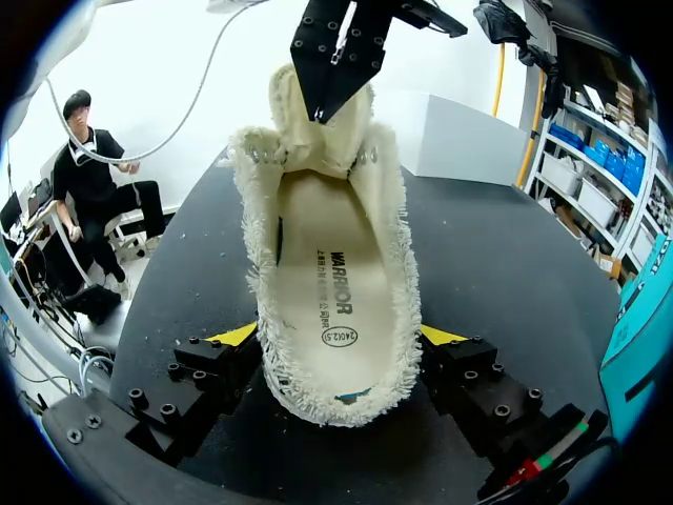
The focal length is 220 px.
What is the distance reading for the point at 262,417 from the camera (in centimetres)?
8.4

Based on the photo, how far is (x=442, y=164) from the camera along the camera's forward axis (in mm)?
332

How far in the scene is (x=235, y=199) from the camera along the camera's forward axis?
9.78 inches

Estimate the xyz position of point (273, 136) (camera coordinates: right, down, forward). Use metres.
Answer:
(-0.039, -0.070, 0.122)

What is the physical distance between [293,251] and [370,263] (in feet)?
0.162

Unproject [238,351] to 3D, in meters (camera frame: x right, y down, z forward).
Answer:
(-0.039, 0.041, 0.075)

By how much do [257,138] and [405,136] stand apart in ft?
1.044

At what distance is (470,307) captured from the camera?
0.143m

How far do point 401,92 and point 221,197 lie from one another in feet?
1.143

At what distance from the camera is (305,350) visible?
9.4 centimetres

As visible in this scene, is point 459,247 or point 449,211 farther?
point 449,211

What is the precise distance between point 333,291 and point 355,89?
10.8cm

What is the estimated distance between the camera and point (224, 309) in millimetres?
132

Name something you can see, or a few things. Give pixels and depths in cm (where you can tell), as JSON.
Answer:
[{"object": "printed insole", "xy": [337, 274], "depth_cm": 13.1}, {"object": "tongue", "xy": [317, 126]}]

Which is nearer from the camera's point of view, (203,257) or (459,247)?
(203,257)

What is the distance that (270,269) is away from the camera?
0.091m

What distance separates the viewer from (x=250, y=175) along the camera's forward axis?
95 millimetres

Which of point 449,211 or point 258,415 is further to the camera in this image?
point 449,211
